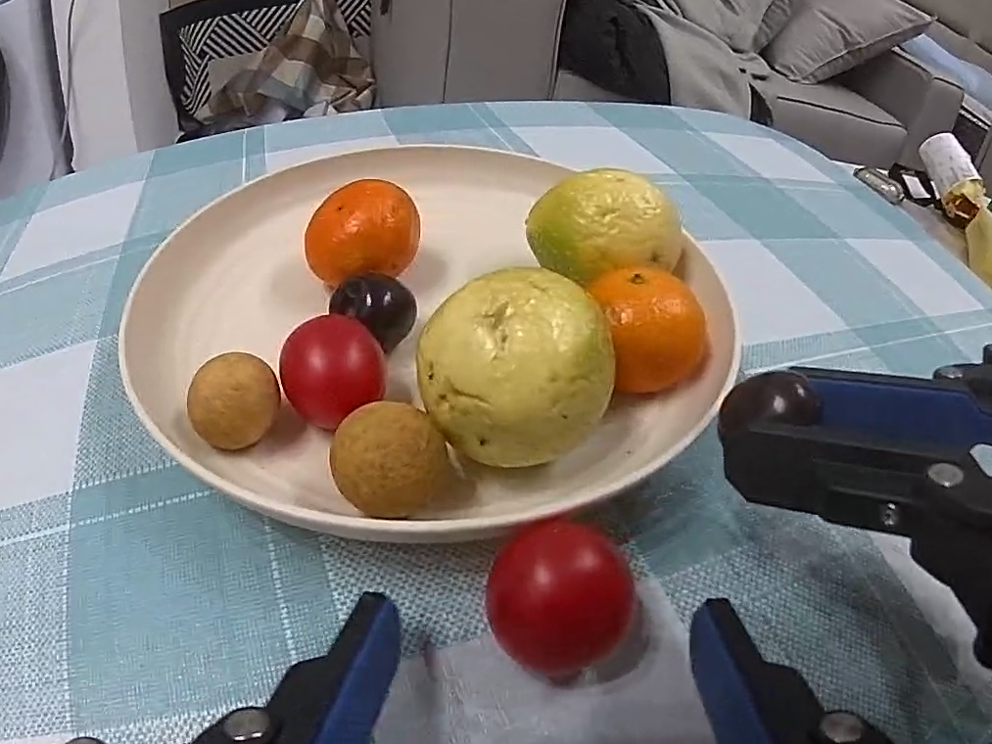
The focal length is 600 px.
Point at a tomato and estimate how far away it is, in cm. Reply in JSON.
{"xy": [559, 608], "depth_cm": 11.1}
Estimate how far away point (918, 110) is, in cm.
111.6
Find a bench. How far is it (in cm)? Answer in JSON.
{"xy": [477, 24], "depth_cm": 70.4}
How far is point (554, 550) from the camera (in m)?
0.12
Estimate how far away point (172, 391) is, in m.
0.15
